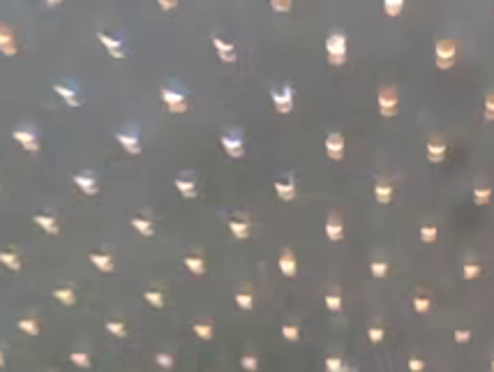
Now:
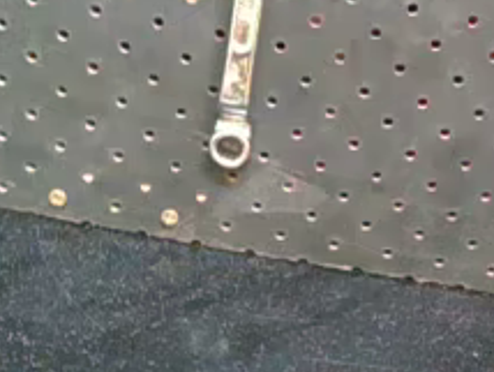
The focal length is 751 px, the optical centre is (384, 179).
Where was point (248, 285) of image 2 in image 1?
out of view
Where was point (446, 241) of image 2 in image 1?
out of view
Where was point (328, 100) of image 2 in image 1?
out of view
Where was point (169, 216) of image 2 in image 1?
out of view
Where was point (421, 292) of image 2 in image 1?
out of view
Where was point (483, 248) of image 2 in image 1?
out of view
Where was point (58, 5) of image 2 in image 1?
out of view
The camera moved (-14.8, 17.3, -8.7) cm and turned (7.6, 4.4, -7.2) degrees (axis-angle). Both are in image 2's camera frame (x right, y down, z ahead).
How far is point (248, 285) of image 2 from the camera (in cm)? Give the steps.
Same point in image 1: out of view, so can't triangulate
Estimated depth: about 34.2 cm
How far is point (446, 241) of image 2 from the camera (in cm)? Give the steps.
Same point in image 1: out of view, so can't triangulate
Estimated depth: about 35.8 cm
